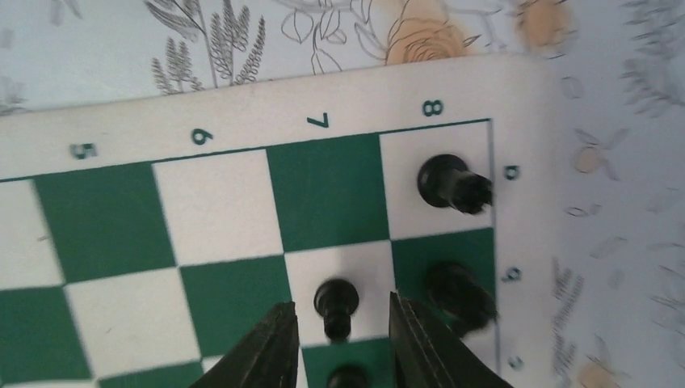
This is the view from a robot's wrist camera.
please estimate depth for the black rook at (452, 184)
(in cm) 9.4 centimeters.
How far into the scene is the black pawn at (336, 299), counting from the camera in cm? 11.8 centimeters.
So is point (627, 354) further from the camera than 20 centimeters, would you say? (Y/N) N.
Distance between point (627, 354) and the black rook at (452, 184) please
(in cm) 11.4 centimeters.
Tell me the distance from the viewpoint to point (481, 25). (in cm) 10.8 centimeters.
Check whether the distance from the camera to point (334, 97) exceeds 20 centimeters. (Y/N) N.
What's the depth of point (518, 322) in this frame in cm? 13.0 centimeters.
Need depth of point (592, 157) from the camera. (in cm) 11.9 centimeters.
